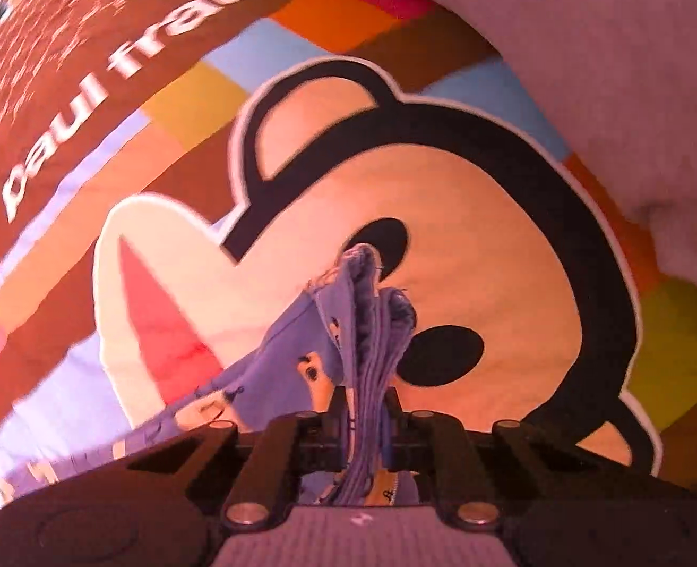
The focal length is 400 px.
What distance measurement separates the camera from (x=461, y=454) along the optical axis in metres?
0.077

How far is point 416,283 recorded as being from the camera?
20.6cm

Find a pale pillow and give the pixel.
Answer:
[625,67]

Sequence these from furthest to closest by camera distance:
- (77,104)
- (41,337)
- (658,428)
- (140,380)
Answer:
(77,104)
(41,337)
(140,380)
(658,428)

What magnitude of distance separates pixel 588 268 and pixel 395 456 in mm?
155

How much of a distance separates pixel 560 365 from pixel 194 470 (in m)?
0.178

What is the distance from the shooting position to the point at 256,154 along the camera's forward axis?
24.2 centimetres

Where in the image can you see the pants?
[359,317]

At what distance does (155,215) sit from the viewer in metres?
0.255

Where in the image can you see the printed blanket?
[492, 253]

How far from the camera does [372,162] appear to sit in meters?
0.223

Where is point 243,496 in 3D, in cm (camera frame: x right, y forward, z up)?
(-1.9, 6.2, -3.8)

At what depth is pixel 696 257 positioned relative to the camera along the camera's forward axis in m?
0.117

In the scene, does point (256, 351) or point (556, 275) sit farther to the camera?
point (256, 351)

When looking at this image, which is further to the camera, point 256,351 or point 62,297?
point 62,297

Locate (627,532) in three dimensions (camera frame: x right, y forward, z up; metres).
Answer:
(0.045, 0.042, -0.040)

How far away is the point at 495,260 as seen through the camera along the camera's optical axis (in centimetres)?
19.7

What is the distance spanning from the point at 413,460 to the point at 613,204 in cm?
18.5

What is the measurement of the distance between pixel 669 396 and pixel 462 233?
154 millimetres

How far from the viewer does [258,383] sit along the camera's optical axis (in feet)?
0.676
